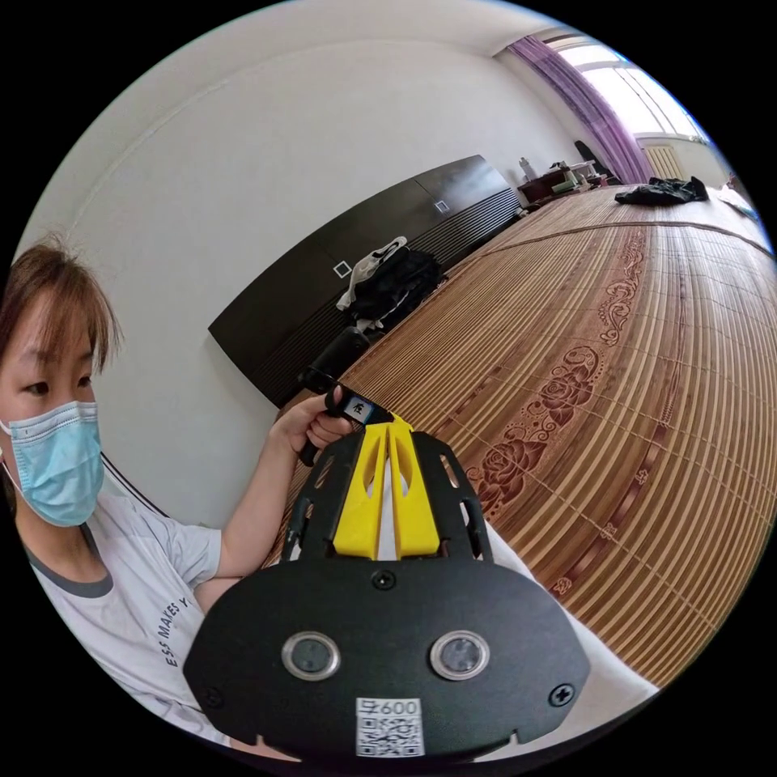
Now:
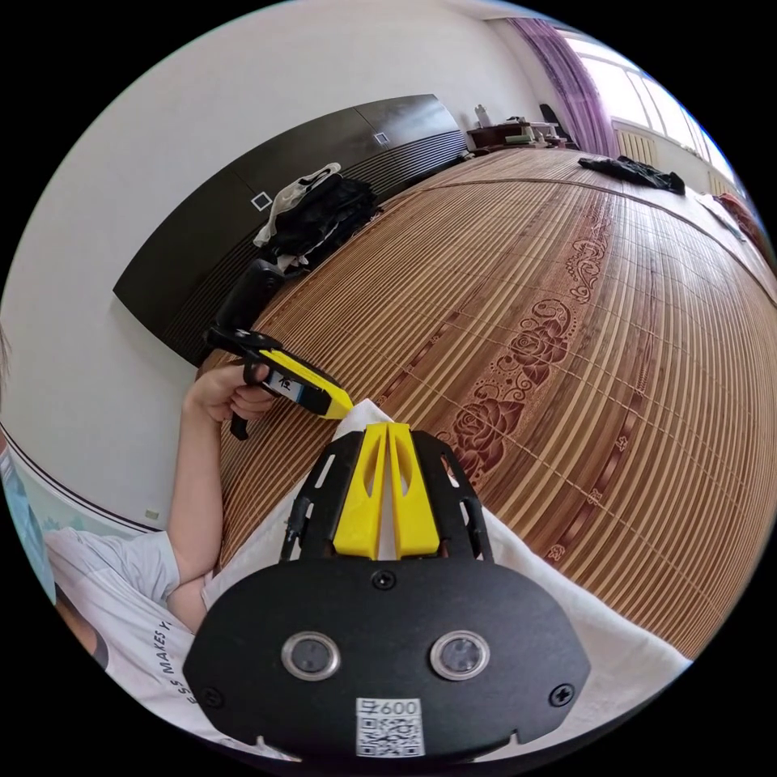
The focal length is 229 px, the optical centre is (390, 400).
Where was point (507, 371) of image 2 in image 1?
[535, 415]
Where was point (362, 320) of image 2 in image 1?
[422, 377]
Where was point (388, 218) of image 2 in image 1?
[452, 284]
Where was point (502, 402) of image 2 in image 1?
[527, 442]
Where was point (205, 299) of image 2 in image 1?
[293, 350]
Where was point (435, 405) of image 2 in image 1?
[470, 445]
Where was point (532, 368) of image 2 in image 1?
[558, 411]
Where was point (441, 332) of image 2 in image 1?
[484, 384]
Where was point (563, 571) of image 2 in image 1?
[568, 605]
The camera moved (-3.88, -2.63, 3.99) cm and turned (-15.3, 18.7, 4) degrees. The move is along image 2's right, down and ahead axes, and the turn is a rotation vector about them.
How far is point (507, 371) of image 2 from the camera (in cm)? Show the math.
Match in image 1: (535, 415)
Lens distortion: too large to triangulate
Estimated depth ≈ 20.5 cm
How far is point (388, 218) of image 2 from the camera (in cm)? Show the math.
Match in image 1: (452, 284)
Lens distortion: too large to triangulate
Estimated depth ≈ 65.5 cm
